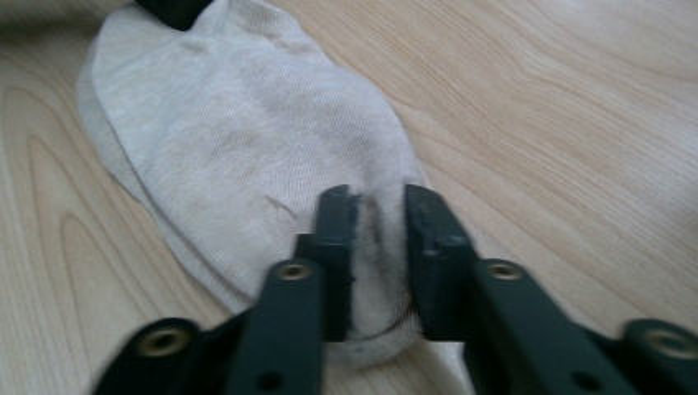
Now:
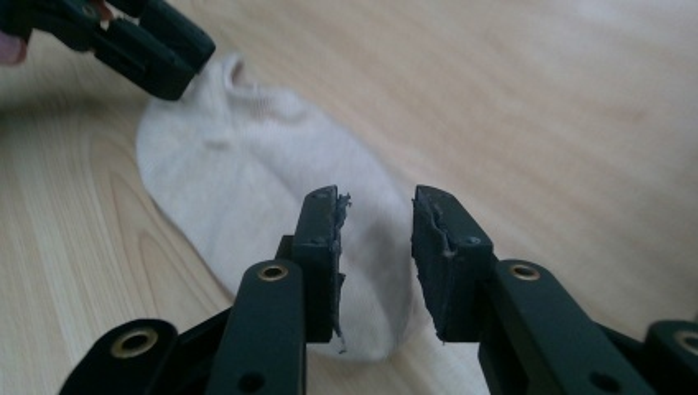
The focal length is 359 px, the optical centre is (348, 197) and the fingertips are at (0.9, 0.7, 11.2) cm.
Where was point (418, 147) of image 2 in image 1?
[430, 111]
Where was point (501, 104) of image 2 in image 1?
[530, 63]
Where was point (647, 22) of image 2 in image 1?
out of view
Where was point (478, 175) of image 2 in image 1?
[505, 146]
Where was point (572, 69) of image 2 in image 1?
[614, 25]
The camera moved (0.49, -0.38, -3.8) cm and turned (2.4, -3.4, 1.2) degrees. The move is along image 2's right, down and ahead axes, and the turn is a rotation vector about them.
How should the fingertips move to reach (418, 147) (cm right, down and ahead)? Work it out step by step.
Match in image 1: (430, 111)
Lens distortion: small
Without the rotation = (430, 111) rotated by (-2.4, 3.4, -1.2) degrees = (450, 124)
Shift in x = 450 - 418 = 32 px
Pixels from centre = 450 - 348 = 102 px
Depth = (focal length * move right - pixels from centre * move ahead) / shift = (359 * 0.49 - 102 * (-3.8)) / 32 = (175.91 - (-387.6)) / 32 = 563.51 / 32 = 17.6 cm
Right of the camera = (x - centre x) * depth / focal length = (418 - 348) * 17.6 / 359 = 3.4 cm
Down from the camera = (y - centre y) * depth / focal length = (147 - 197) * 17.6 / 359 = -2.5 cm
Offset = (right, down, depth) - fingertips = (3.4, -2.5, 17.6) - (0.9, 0.7, 11.2) = (2.5, -3.2, 6.4) cm
Between the fingers? no
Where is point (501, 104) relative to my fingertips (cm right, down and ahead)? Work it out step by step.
Match in image 1: (530, 63)
Lens distortion: small
Without the rotation = (530, 63) rotated by (-2.4, 3.4, -1.2) degrees = (552, 72)
Shift in x = 552 - 501 = 51 px
Pixels from centre = 552 - 348 = 204 px
Depth = (focal length * move right - pixels from centre * move ahead) / shift = (359 * 0.49 - 204 * (-3.8)) / 51 = (175.91 - (-775.2)) / 51 = 951.11 / 51 = 18.6 cm
Right of the camera = (x - centre x) * depth / focal length = (501 - 348) * 18.6 / 359 = 7.9 cm
Down from the camera = (y - centre y) * depth / focal length = (104 - 197) * 18.6 / 359 = -4.8 cm
Offset = (right, down, depth) - fingertips = (7.9, -4.8, 18.6) - (0.9, 0.7, 11.2) = (7.0, -5.5, 7.4) cm
Between the fingers? no
